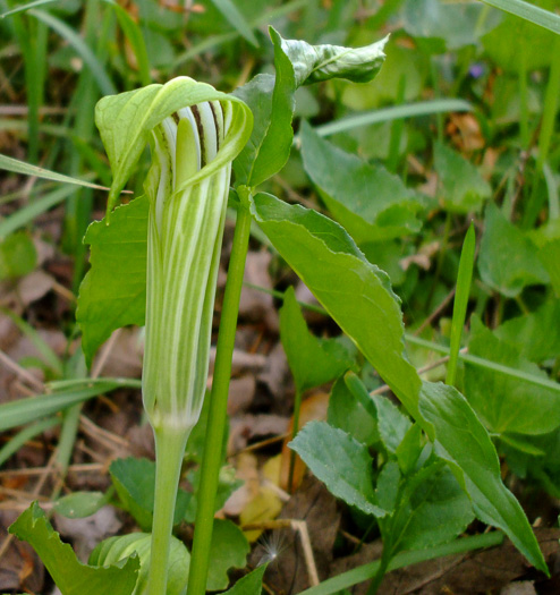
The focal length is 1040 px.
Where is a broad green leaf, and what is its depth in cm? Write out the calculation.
Location: (342, 287)
Edges: (265, 194), (420, 416)
Apparent span = √((420 − 265)² + (416 − 194)²) = 271 px
True span ≈ 6.4 cm
Distance = focal length × true span ÷ apparent span = 1040 × 6.4 ÷ 271 = 24.6 cm
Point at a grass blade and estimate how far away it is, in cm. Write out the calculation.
Location: (461, 300)
Edges: (450, 384), (472, 223)
Apparent span = √((472 − 450)² + (384 − 223)²) = 162 px
True span ≈ 4.5 cm
Distance = focal length × true span ÷ apparent span = 1040 × 4.5 ÷ 162 = 28.9 cm
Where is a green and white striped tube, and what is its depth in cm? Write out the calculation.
Location: (185, 257)
Edges: (169, 427), (198, 103)
Apparent span = √((198 − 169)² + (427 − 103)²) = 325 px
True span ≈ 7.9 cm
Distance = focal length × true span ÷ apparent span = 1040 × 7.9 ÷ 325 = 25.3 cm
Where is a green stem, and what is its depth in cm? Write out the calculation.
Location: (219, 407)
Edges: (195, 594), (246, 196)
Apparent span = √((246 − 195)² + (594 − 196)²) = 401 px
True span ≈ 10.5 cm
Distance = focal length × true span ÷ apparent span = 1040 × 10.5 ÷ 401 = 27.2 cm
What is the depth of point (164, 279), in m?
0.25
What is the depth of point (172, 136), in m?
0.25
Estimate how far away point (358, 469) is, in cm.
29.8
